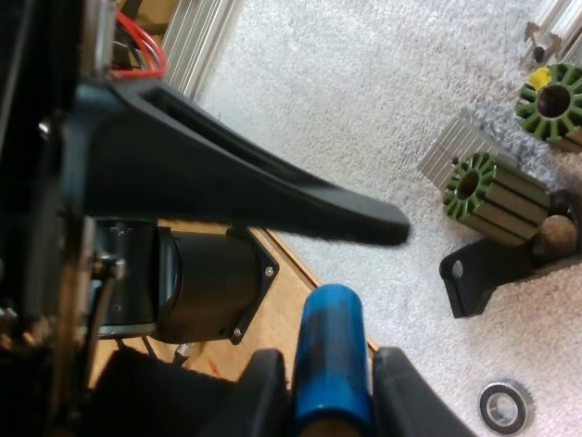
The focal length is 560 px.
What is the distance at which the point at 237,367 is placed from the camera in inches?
20.50

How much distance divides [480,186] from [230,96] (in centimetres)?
32.4

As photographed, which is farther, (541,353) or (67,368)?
(541,353)

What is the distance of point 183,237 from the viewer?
18.06 inches

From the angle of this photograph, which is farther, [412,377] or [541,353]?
[541,353]

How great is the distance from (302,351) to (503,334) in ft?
0.830

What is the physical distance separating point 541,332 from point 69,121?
0.291 metres

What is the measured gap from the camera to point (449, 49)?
0.382 meters

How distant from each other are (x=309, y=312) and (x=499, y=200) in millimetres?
186

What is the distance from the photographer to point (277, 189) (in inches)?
4.98

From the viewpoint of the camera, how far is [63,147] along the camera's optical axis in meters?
0.122

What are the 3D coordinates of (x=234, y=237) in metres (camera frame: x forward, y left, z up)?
(0.510, 0.051, -0.017)

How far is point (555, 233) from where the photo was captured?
315 millimetres

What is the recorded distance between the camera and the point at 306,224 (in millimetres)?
128

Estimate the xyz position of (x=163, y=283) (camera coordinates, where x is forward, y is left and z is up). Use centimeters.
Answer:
(42.2, 9.5, -4.8)

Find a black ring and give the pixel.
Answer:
(505, 405)

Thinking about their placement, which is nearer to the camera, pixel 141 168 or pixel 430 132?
pixel 141 168

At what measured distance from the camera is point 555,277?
0.321m
